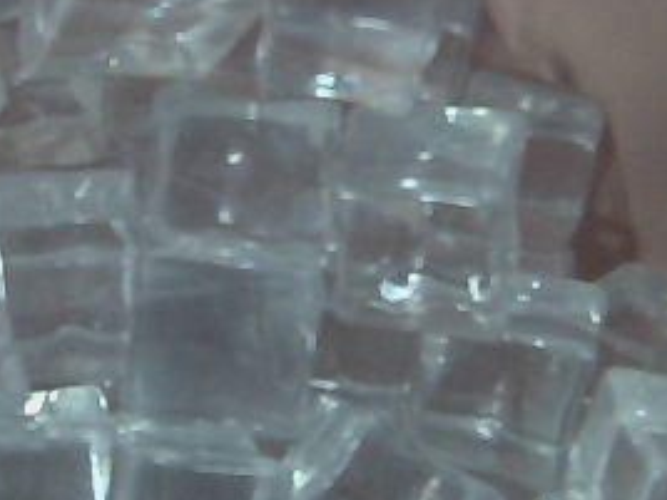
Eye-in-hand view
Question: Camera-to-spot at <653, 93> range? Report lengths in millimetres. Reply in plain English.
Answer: Close to 158 millimeters.

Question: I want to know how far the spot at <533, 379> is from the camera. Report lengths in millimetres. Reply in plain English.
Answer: It's 158 millimeters away.

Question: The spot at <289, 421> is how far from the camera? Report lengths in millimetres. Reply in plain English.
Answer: I'd say 148 millimeters.

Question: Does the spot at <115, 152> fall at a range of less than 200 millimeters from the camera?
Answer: Yes.

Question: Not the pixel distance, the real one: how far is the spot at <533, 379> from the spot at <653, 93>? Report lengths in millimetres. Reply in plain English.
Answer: That's roughly 41 millimeters.

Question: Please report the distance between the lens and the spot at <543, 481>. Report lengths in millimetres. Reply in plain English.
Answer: About 158 millimeters.

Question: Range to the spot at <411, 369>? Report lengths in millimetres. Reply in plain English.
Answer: 155 millimeters or so.

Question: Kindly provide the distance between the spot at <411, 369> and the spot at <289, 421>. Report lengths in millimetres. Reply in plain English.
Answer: It comes to 19 millimeters.

